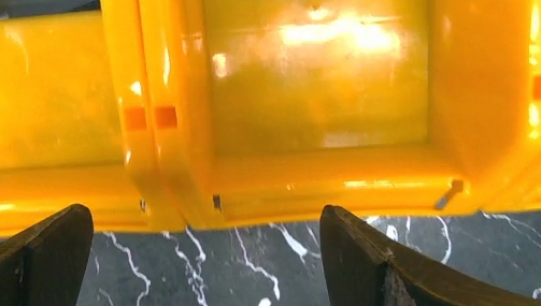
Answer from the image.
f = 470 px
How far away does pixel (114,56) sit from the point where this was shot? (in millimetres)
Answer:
136 millimetres
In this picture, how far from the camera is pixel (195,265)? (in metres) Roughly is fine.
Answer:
0.24 metres
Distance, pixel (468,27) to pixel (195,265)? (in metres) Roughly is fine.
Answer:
0.16 metres
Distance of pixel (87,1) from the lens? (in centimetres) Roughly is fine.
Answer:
20 centimetres
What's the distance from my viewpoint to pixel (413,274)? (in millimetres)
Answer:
89 millimetres
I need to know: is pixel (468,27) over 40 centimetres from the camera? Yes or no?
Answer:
no
